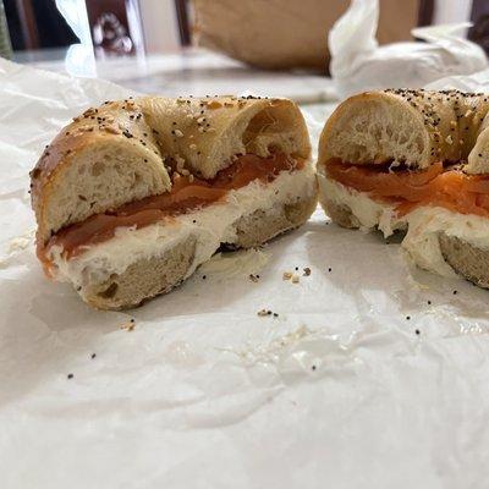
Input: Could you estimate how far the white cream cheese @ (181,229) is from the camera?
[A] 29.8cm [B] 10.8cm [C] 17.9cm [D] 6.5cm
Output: [A]
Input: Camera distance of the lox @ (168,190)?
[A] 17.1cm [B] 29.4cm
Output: [B]
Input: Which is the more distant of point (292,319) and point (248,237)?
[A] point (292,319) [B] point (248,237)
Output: [B]
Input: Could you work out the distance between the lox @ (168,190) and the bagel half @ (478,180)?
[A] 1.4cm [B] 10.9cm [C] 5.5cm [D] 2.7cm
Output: [B]
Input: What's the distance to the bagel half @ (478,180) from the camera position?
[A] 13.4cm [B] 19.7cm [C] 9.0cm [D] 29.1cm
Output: [D]
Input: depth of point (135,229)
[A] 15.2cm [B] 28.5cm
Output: [B]
